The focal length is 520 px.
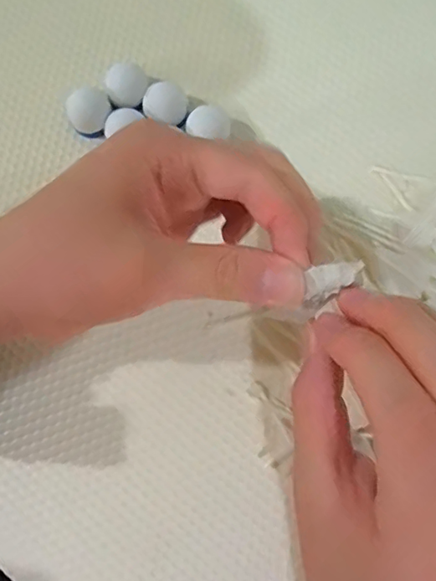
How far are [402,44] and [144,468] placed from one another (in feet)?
0.979

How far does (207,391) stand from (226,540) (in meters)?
0.076

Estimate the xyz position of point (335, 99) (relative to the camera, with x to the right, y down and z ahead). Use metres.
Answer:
(0.073, -0.119, 0.320)

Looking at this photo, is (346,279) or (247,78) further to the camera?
(247,78)

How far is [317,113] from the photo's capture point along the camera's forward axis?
0.317 m

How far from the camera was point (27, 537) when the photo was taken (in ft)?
0.899

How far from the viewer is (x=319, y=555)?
0.635 ft

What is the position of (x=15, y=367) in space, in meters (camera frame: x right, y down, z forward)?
(-0.113, 0.043, 0.291)

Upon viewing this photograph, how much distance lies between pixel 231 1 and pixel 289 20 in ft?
0.131

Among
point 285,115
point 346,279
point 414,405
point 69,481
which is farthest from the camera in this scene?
point 285,115

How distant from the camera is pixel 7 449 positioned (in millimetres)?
283

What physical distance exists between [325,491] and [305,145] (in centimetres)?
20.2

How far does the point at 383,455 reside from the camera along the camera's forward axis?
0.520 ft

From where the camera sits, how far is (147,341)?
0.296m

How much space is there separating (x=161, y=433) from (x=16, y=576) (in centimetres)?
10.2

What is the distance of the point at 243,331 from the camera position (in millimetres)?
294

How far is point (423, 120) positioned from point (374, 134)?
32mm

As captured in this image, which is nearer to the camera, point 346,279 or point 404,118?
point 346,279

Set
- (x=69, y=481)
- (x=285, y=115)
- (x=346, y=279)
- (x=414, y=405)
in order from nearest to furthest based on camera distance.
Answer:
(x=414, y=405), (x=346, y=279), (x=69, y=481), (x=285, y=115)

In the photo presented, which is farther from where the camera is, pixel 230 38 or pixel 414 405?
pixel 230 38

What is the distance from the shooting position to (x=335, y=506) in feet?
0.607

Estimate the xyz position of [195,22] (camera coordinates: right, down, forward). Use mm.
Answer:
(-15, -172, 328)

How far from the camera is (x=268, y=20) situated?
13.04 inches
